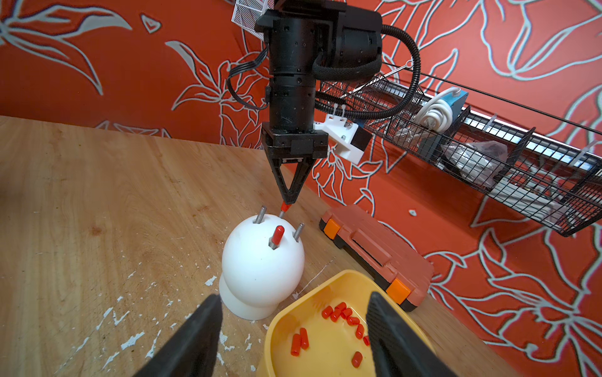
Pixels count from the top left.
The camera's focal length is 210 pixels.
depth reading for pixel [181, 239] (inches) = 14
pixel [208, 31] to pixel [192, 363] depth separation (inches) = 21
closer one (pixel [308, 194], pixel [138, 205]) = pixel [138, 205]
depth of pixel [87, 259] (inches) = 11
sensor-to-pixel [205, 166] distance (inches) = 23
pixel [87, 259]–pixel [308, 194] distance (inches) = 23
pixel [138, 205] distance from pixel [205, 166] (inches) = 9
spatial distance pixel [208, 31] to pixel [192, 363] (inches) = 29
